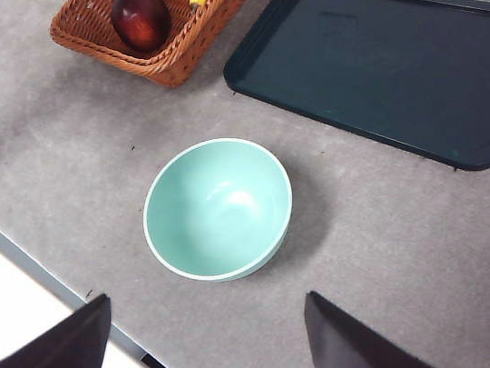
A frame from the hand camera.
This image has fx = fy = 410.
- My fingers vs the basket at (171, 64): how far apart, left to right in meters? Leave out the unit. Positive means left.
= 0.034
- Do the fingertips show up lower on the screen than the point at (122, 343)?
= no
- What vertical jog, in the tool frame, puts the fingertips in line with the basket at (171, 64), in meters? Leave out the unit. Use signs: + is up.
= 0.058
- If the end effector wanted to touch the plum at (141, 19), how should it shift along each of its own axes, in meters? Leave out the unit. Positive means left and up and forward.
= 0.070, 0.101, 0.377
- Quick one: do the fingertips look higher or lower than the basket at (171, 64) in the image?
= lower
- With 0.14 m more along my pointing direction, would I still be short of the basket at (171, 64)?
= yes
